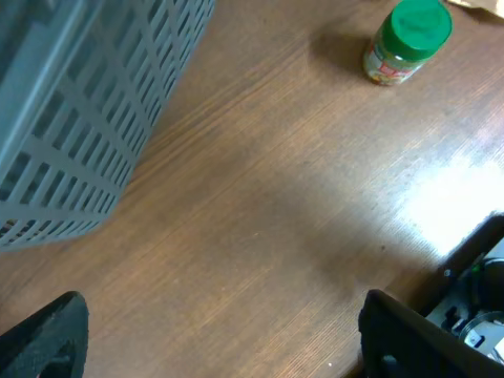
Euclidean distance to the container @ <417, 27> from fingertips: 383mm
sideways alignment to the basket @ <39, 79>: left: 78mm
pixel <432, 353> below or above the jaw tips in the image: below
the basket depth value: 135mm
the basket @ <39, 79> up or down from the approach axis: up
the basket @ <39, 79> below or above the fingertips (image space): above
